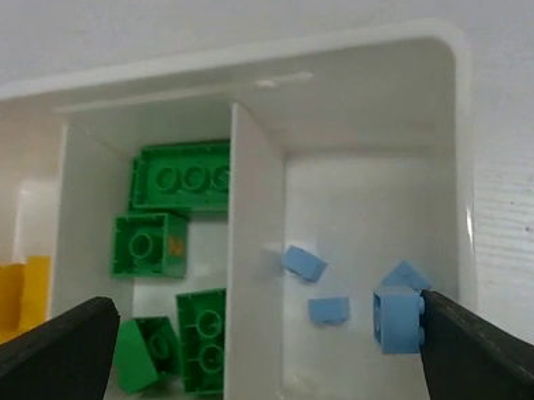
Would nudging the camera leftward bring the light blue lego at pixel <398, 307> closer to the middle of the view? No
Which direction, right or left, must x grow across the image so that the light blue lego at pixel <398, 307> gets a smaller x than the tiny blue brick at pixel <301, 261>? Left
